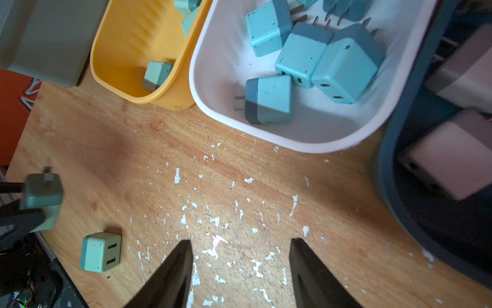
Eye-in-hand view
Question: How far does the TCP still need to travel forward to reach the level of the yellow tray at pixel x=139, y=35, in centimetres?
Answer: About 25 cm.

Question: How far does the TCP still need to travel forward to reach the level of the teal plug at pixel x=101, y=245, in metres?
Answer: About 0.09 m.

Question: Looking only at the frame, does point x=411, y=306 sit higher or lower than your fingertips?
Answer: Lower.

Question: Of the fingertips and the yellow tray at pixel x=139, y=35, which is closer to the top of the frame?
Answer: The yellow tray at pixel x=139, y=35.

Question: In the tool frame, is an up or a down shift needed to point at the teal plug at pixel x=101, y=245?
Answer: Down.

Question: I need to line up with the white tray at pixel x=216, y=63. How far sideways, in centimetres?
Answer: Left 3 cm.

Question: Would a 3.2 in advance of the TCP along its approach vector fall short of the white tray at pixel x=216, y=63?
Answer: Yes.

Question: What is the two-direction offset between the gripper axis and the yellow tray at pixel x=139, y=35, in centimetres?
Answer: Left 16 cm, up 12 cm.

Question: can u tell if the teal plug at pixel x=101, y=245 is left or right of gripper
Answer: Left.

